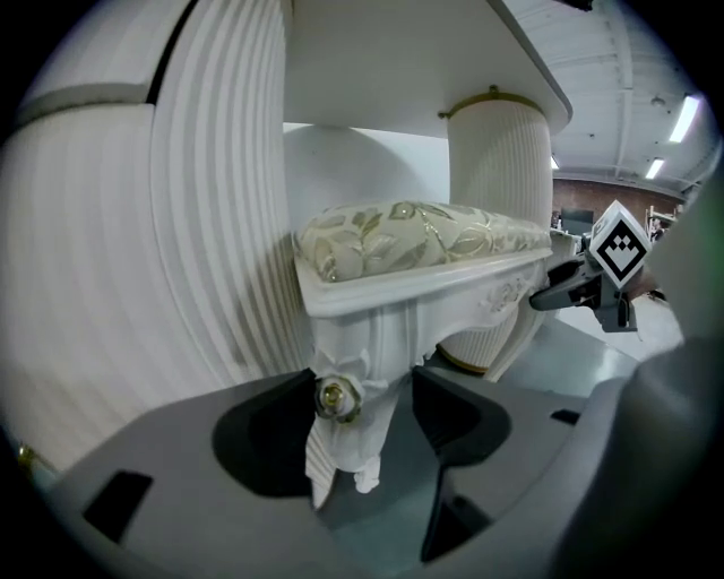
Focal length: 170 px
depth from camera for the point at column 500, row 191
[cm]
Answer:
The depth is 25.8 centimeters.
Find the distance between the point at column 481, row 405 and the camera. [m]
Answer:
0.046 meters from the camera.
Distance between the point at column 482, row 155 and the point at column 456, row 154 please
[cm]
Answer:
I get 6.9 centimeters.
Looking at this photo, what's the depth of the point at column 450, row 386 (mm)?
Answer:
Roughly 62 millimeters from the viewpoint.
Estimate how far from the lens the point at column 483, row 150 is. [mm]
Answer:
263 millimeters, roughly.
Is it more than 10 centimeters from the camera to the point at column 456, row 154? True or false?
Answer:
True
